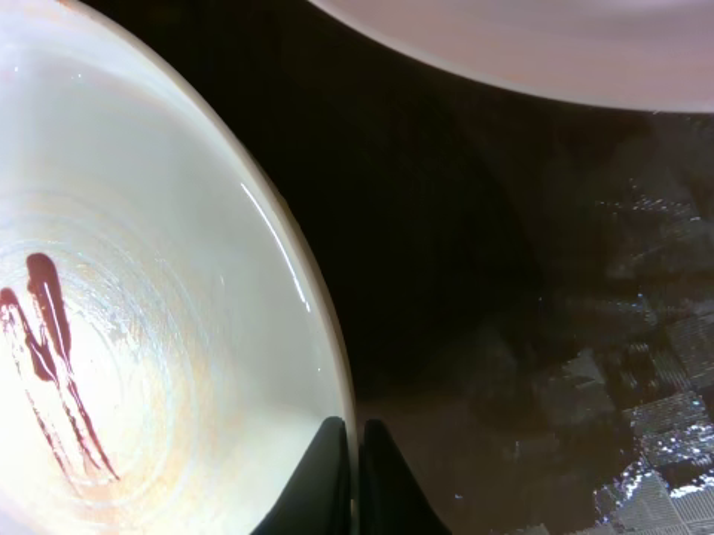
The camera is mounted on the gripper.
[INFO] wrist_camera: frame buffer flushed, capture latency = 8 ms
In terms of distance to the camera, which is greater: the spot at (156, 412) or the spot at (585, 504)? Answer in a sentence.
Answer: I'd go with the spot at (156, 412).
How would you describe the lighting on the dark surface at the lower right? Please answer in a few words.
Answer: Bright, glossy reflections
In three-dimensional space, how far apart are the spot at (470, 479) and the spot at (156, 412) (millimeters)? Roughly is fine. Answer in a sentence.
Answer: I get 80 millimetres.
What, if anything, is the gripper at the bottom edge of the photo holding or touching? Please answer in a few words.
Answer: The rim of a white dish
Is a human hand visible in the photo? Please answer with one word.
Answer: No
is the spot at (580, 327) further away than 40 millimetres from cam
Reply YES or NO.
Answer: YES.
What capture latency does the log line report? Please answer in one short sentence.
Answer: The log line reports a capture latency of 8 ms.
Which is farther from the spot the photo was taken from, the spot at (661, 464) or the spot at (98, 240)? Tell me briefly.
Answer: The spot at (98, 240).
